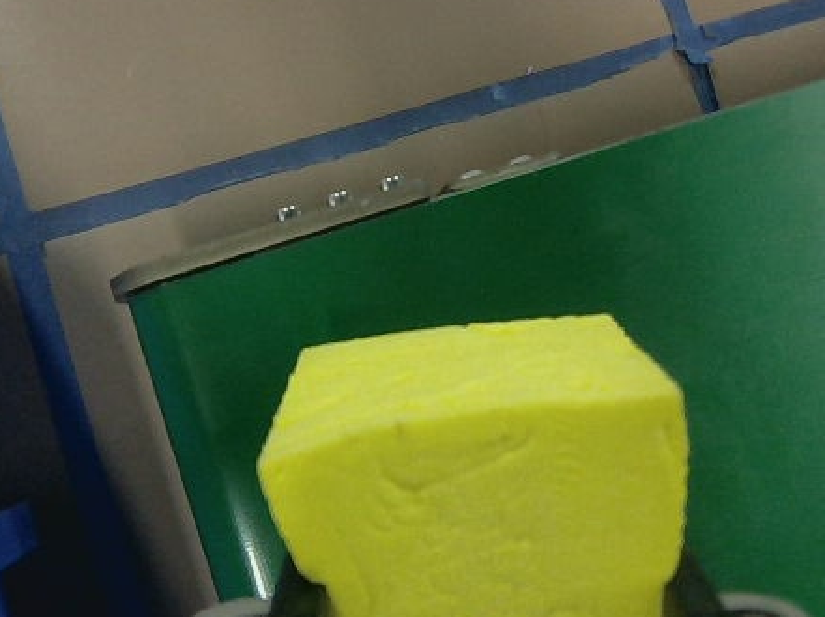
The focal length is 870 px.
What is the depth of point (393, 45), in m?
0.304
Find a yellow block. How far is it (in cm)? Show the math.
Pixel: (474, 483)
Edge pixels: (270, 502), (683, 502)
Apparent span = 683 - 270 = 413 px
Real span ≈ 6.0 cm
Distance = focal length · real span / apparent span = 870 · 6.0 / 413 = 12.6 cm
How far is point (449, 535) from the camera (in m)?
0.126
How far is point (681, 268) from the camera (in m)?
0.233
